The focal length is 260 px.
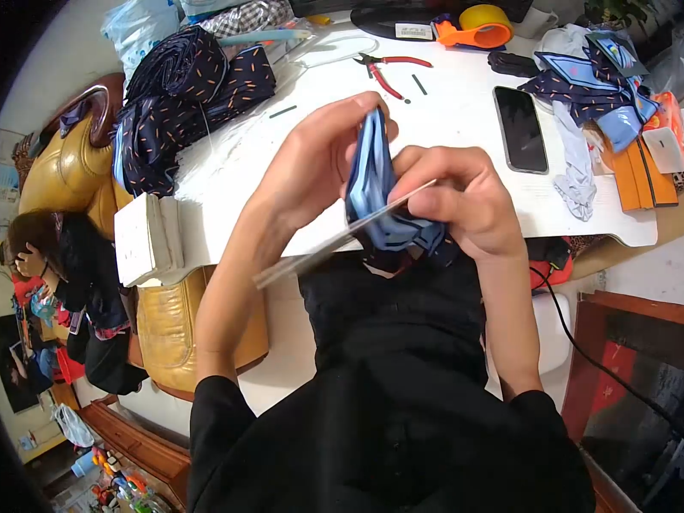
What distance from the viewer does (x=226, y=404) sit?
237 mm

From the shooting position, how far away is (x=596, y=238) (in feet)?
1.859

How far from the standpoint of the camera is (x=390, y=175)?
0.535 ft

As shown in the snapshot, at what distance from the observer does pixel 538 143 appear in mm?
311

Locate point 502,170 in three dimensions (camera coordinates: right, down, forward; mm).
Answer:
(242, -135, 332)

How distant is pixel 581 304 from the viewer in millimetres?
873

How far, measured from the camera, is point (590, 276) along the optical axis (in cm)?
79.4

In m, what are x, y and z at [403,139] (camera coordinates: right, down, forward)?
(0.089, -0.179, 0.361)

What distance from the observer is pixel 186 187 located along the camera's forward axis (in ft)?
1.356

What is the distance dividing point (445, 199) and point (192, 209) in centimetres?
42.8

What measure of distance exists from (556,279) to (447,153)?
65.3cm

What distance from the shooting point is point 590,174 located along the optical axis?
0.909 feet

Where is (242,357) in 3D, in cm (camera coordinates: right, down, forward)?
(-50.2, 48.9, 115.7)

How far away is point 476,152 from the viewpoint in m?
0.161
